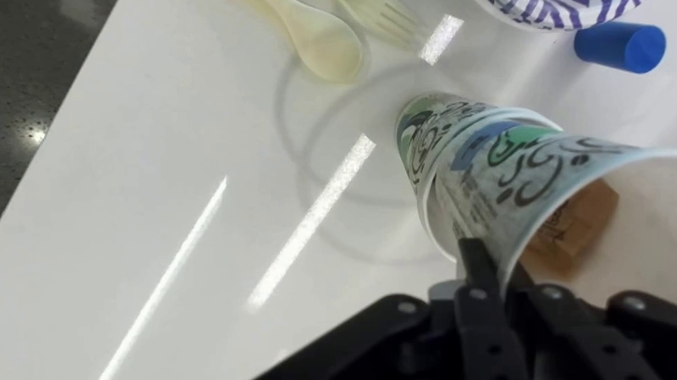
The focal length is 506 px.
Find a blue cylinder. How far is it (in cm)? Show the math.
Location: (619, 46)
Edge pixels: (573, 42), (665, 52)
Span in the image = sqrt((665 - 573)^2 + (52 - 42)^2) = 93 px
Real span ≈ 6.3 cm
Depth = focal length * real span / span in the image = 506 * 6.3 / 93 = 34.3 cm
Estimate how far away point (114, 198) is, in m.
0.339
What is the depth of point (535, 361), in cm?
12.4
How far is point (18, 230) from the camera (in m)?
0.334
